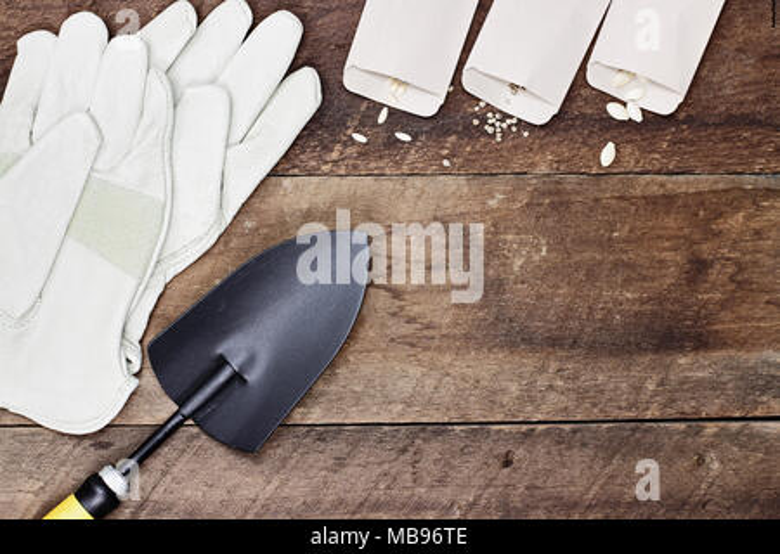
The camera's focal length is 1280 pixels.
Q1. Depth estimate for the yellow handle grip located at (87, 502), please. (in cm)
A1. 73 cm.

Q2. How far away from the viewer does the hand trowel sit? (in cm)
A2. 76 cm.

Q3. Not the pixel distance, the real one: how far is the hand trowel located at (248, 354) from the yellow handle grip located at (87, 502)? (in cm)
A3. 13 cm.

